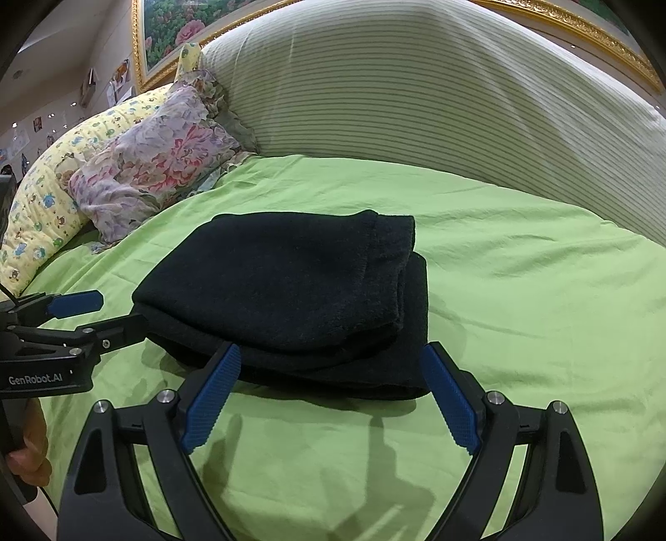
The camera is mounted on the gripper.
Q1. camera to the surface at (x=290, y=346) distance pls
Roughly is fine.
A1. 0.14 meters

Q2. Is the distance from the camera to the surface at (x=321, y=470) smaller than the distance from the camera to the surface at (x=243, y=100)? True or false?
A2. true

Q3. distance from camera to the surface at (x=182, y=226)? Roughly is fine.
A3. 0.37 meters

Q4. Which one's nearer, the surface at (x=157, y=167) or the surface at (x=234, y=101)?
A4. the surface at (x=157, y=167)

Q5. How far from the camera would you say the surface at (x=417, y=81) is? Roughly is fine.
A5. 0.28 meters

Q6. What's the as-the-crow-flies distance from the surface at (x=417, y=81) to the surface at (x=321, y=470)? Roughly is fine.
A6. 0.46 meters

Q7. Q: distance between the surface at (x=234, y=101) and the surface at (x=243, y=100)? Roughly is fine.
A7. 0.03 meters

